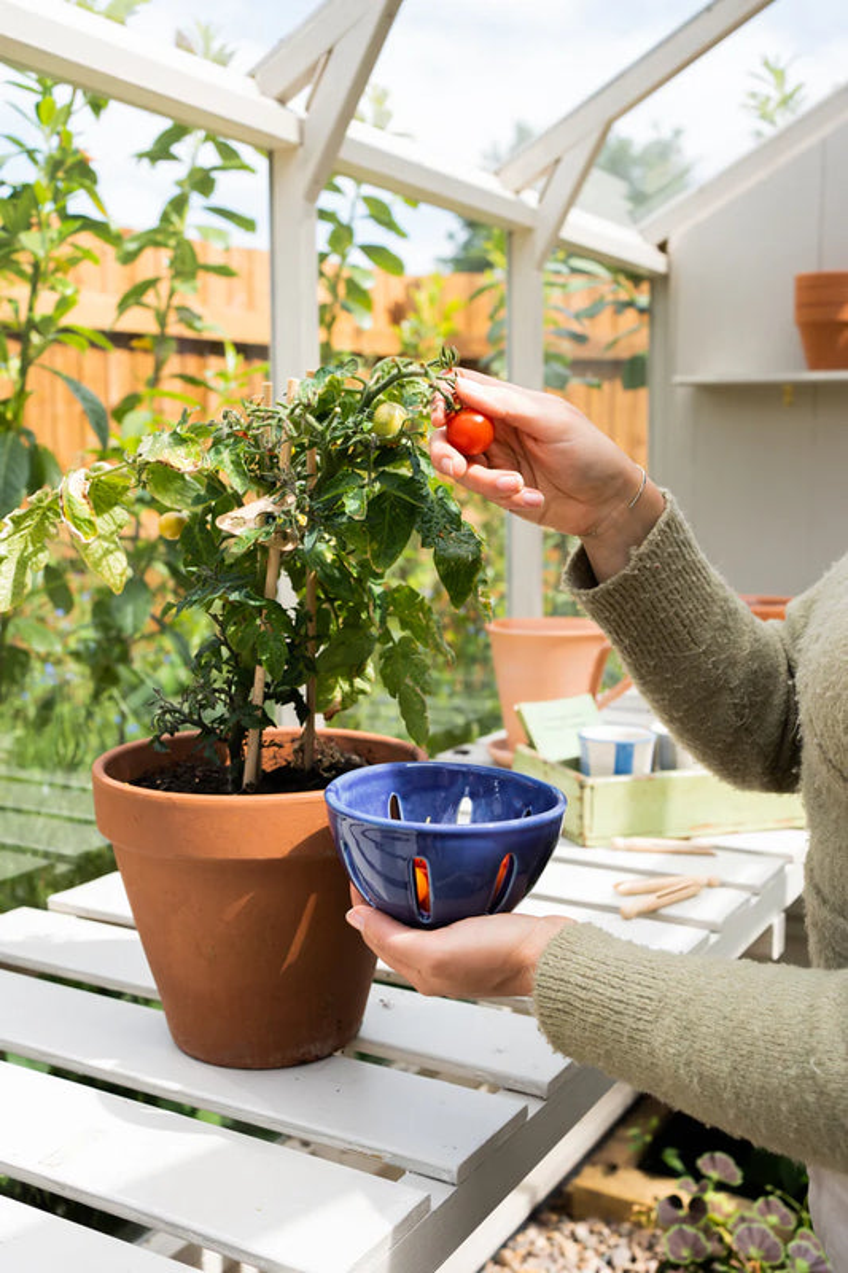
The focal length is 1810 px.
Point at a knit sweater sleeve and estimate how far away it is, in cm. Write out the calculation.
Location: (699, 656)
Endpoints: (581, 551), (794, 786)
Size in pixels = √((794 − 581)² + (786 − 551)²) = 317 px
Real size ≈ 22.2 cm
Distance = focal length × real size / size in pixels = 1810 × 22.2 / 317 = 126.8 cm
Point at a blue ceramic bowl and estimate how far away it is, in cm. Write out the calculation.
Location: (443, 837)
Endpoints: (334, 834), (557, 837)
Size in pixels = √((557 − 334)² + (837 − 834)²) = 223 px
Real size ≈ 13.1 cm
Distance = focal length × real size / size in pixels = 1810 × 13.1 / 223 = 106.3 cm
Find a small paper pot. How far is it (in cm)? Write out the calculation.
Location: (616, 751)
Endpoints: (581, 751), (653, 750)
Size in pixels = √((653 − 581)² + (751 − 750)²) = 72 px
Real size ≈ 6.7 cm
Distance = focal length × real size / size in pixels = 1810 × 6.7 / 72 = 168.4 cm
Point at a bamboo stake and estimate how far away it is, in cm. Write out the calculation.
Location: (268, 594)
Endpoints: (252, 788), (290, 381)
Size in pixels = √((290 − 252)² + (788 − 381)²) = 409 px
Real size ≈ 27.2 cm
Distance = focal length × real size / size in pixels = 1810 × 27.2 / 409 = 120.4 cm
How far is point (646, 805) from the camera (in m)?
1.687
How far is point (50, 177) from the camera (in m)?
1.636
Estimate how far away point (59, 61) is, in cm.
156.7
